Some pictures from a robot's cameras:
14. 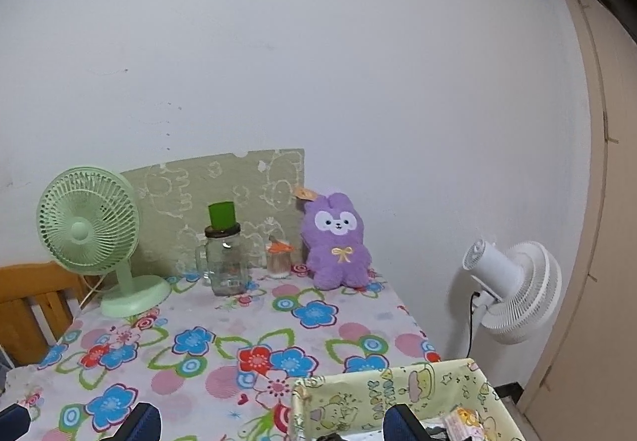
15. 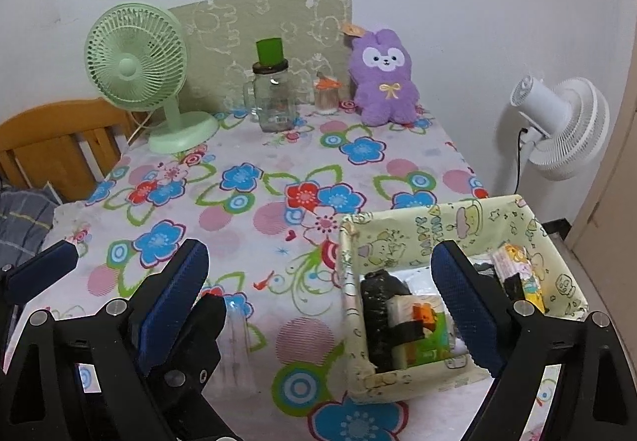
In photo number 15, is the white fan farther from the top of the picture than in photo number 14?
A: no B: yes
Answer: A
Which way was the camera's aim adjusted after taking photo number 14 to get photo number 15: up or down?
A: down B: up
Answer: A
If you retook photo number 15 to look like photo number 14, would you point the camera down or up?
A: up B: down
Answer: A
